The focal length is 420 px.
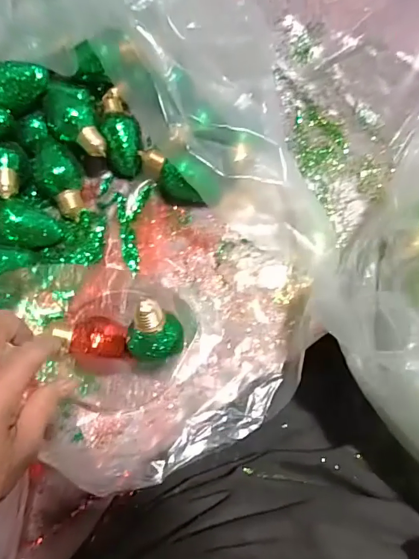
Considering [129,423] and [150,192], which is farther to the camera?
[150,192]

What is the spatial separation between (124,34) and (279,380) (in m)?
0.35

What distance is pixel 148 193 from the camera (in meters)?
0.49

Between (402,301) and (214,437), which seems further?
(214,437)

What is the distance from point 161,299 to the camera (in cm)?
45.3

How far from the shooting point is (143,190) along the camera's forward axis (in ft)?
1.62

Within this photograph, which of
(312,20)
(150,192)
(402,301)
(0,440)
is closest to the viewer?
(0,440)

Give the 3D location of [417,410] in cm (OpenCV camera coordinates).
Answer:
(14.4, 9.1, 29.3)

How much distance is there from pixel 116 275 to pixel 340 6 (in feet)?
1.74

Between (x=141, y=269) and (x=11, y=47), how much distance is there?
297mm

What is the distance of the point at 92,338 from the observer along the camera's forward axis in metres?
0.39

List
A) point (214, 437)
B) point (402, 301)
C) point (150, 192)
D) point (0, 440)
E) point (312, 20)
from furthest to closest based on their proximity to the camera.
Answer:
point (312, 20), point (150, 192), point (214, 437), point (402, 301), point (0, 440)

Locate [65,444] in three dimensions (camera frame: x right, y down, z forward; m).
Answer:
(-0.134, 0.154, 0.392)

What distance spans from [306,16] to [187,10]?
29.6 cm

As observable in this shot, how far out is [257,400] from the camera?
406mm

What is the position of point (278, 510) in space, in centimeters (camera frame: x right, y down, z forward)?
(4.5, 15.0, 27.4)

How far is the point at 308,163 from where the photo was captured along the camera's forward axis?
0.52m

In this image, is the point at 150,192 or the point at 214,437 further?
the point at 150,192

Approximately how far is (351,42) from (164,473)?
603mm

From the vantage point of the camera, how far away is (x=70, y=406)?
1.376 feet

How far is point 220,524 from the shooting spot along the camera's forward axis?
27.3 centimetres

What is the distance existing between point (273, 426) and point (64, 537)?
0.706 feet

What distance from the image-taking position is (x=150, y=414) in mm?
411
